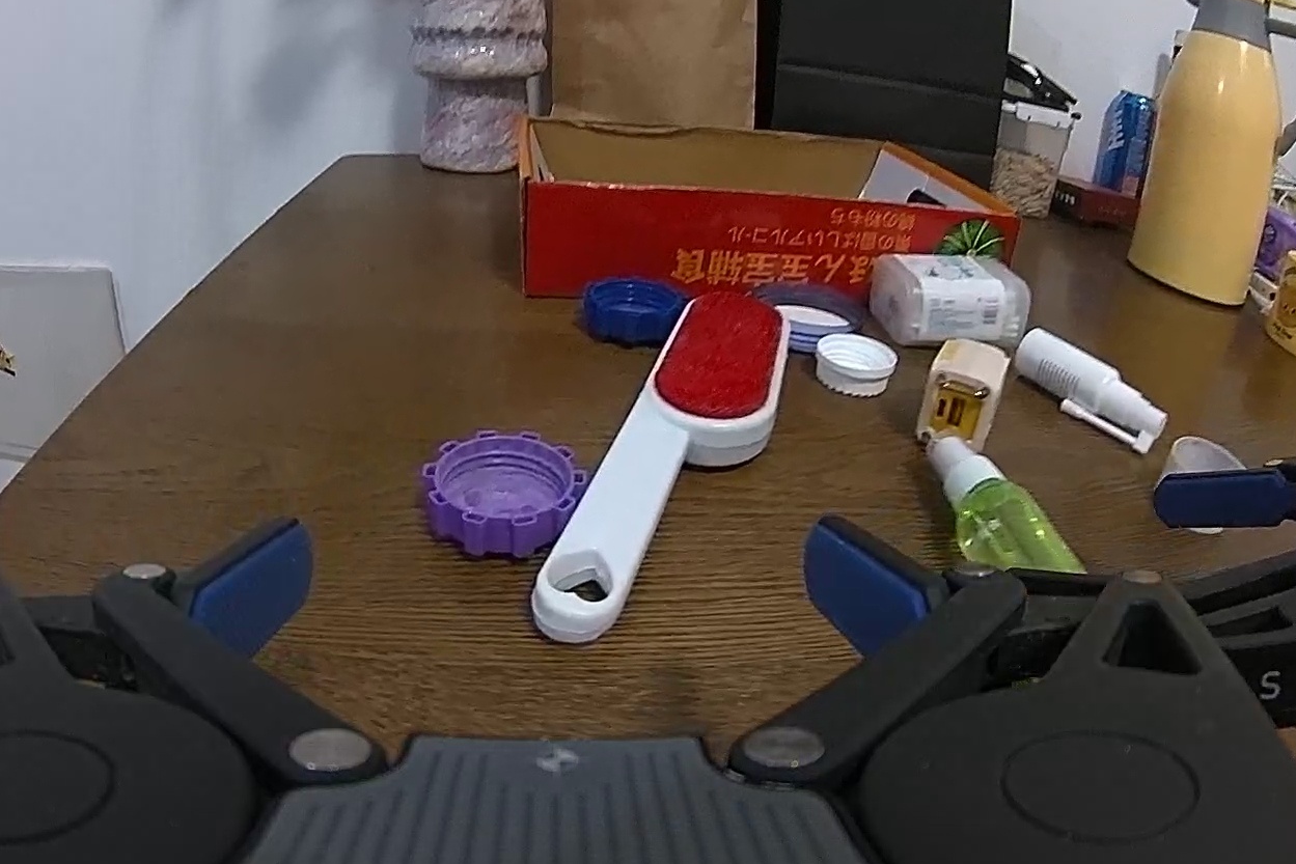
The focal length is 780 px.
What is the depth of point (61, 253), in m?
0.883
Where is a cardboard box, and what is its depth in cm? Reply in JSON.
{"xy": [699, 210], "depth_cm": 43.0}
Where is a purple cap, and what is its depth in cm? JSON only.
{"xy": [498, 491], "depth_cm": 26.3}
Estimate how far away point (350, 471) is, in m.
0.290
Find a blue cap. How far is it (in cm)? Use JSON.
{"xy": [636, 312], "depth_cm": 38.9}
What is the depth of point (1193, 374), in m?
0.397
